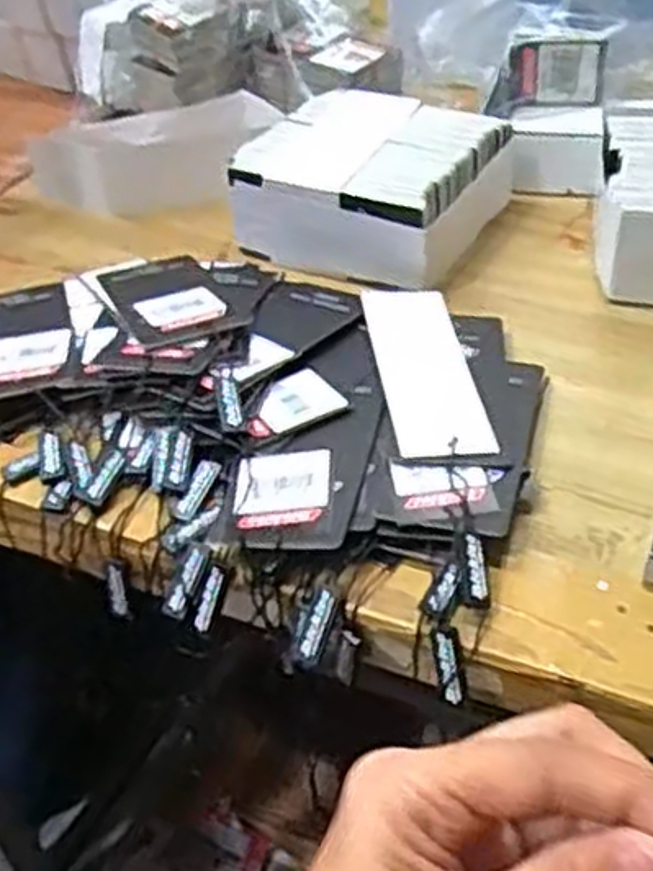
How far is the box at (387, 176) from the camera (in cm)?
54.6
